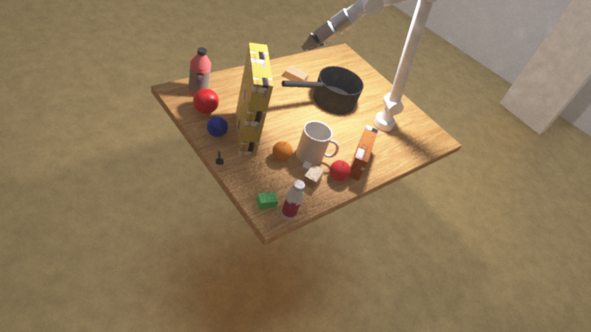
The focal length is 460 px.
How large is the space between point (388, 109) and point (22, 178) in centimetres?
153.5

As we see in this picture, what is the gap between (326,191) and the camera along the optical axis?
141.5cm

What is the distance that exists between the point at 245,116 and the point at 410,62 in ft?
1.858

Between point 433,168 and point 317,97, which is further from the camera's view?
point 433,168

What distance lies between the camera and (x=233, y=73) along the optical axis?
171.0cm

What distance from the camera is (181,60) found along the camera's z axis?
2.755 m

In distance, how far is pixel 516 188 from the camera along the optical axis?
2675 millimetres

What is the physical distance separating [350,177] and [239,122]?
0.398m

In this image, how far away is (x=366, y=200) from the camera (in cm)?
232.8

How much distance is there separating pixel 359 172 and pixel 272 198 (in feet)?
1.028

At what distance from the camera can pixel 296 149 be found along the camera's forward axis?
1497 millimetres

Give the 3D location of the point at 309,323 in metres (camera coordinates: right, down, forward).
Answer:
(0.056, 0.618, 1.803)

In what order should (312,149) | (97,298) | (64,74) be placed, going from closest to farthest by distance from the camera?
(312,149) < (97,298) < (64,74)

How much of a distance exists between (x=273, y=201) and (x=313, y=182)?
15.5cm

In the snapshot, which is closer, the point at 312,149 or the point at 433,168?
the point at 312,149

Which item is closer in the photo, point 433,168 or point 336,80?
point 336,80

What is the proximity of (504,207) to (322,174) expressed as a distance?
155.5 cm

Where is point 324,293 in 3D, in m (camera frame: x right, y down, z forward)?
(0.122, 0.529, 1.911)

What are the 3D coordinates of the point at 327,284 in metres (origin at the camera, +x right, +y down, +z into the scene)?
(0.135, 0.499, 1.944)

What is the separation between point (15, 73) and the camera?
7.727 ft

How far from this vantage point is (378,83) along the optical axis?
1.897 m

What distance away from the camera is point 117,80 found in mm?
2500

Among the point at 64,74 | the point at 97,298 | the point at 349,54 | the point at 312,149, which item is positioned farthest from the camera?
the point at 64,74
